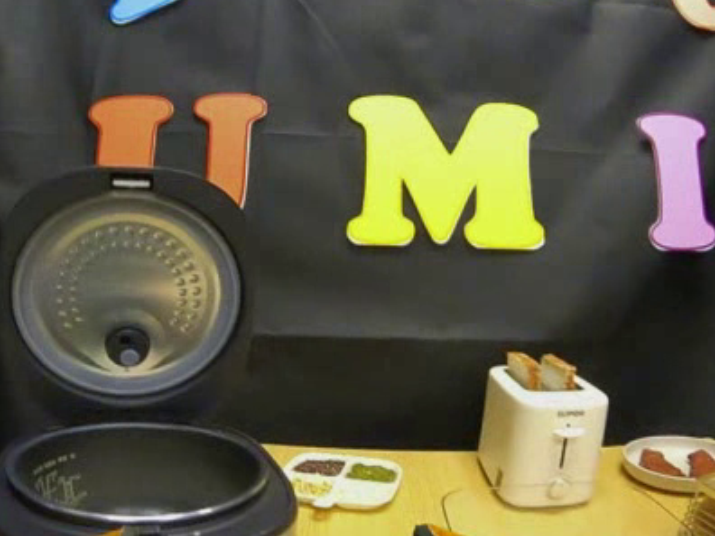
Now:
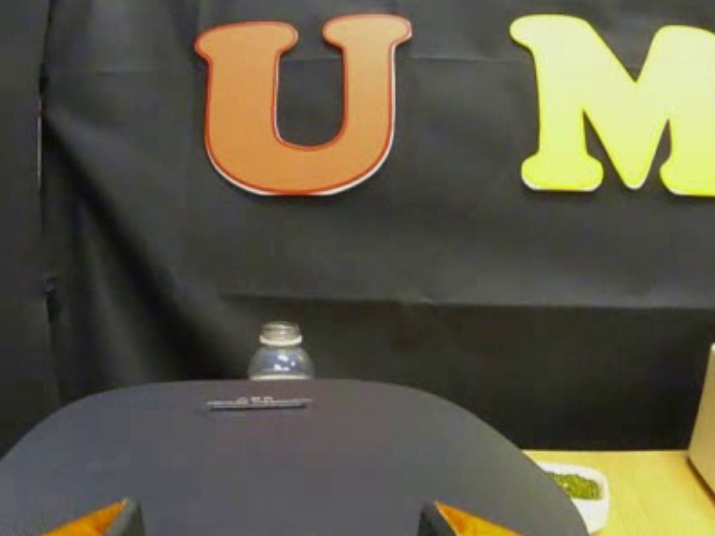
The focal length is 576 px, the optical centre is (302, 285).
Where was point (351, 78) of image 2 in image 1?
[213, 149]
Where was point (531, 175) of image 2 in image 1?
[355, 233]
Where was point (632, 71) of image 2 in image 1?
[449, 145]
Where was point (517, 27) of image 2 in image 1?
[355, 107]
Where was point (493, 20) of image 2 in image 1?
[336, 100]
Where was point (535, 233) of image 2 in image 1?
[357, 279]
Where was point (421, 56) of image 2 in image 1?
[272, 131]
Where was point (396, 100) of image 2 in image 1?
[248, 169]
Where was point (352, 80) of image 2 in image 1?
[215, 150]
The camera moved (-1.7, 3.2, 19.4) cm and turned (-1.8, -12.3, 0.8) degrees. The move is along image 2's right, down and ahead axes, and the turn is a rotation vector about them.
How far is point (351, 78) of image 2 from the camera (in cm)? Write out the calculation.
Match in image 1: (213, 149)
Lens distortion: too large to triangulate
Depth by eye ≈ 72.1 cm
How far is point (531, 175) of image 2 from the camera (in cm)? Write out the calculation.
Match in image 1: (355, 233)
Lens distortion: too large to triangulate
Depth by eye ≈ 68.1 cm
